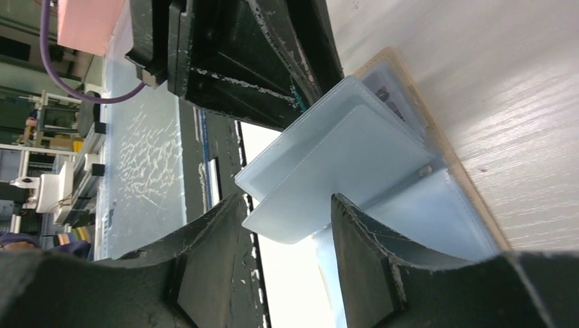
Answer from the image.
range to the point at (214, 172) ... 12.2 inches
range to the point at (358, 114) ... 5.0 inches
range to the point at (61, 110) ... 148.7 inches
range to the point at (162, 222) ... 15.4 inches
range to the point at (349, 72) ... 7.7 inches
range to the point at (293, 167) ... 5.8 inches
